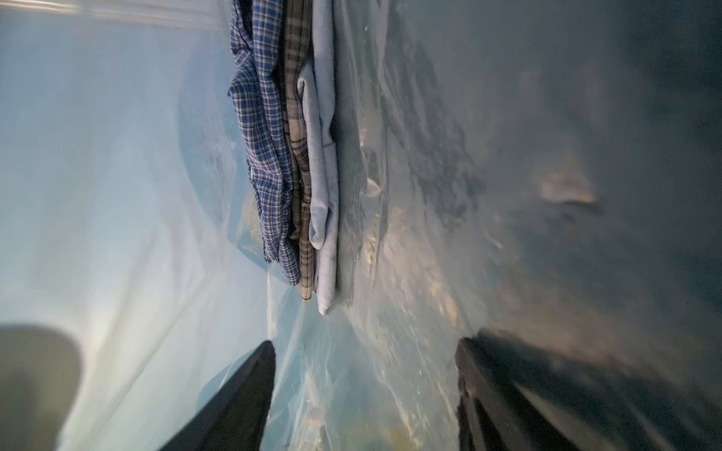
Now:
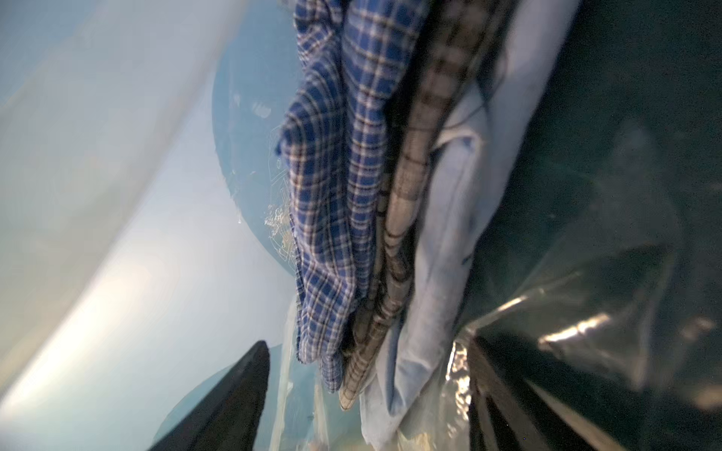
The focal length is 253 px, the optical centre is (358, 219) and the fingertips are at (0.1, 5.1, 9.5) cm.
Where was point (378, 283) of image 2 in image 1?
[297, 178]
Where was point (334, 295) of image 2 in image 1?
[273, 186]
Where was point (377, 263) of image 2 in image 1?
[293, 164]
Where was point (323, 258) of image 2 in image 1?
[261, 157]
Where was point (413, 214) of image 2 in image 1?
[300, 128]
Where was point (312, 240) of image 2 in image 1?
[253, 146]
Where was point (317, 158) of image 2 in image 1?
[246, 100]
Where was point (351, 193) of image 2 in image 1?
[268, 120]
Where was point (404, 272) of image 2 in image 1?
[307, 165]
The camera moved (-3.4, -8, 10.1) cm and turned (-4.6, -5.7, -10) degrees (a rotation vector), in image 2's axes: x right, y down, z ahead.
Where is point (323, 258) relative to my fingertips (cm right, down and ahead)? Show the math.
Match in image 1: (261, 157)
Lens distortion: small, but non-square pixels can throw off triangulation
Depth: about 9.5 cm
Right of the camera: about -1.3 cm
Down from the camera: about 1.3 cm
From the fingertips = (right, down, depth) - fingertips = (-1.3, 1.3, 9.5) - (0.1, 5.1, 9.5) = (-1.4, -3.8, 0.0) cm
Would closing now pinch that exact spot? no
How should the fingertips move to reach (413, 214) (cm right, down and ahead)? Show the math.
Match in image 1: (300, 128)
Lens distortion: small, but non-square pixels can throw off triangulation
Depth: about 9.0 cm
Right of the camera = (x - centre x) * depth / focal length = (413 - 358) * 9.0 / 253 = 2.0 cm
Down from the camera = (y - centre y) * depth / focal length = (214 - 219) * 9.0 / 253 = -0.2 cm
From the fingertips = (right, down, depth) - fingertips = (2.0, -0.2, 9.0) - (0.1, 5.1, 9.5) = (1.9, -5.3, -0.5) cm
Would closing now pinch that exact spot? no
